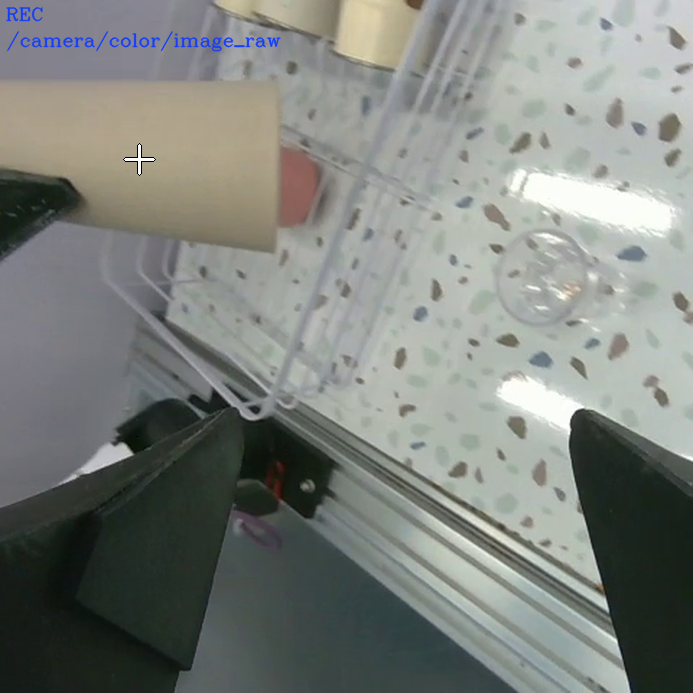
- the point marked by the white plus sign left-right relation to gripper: left
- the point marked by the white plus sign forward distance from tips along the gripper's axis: 145 millimeters
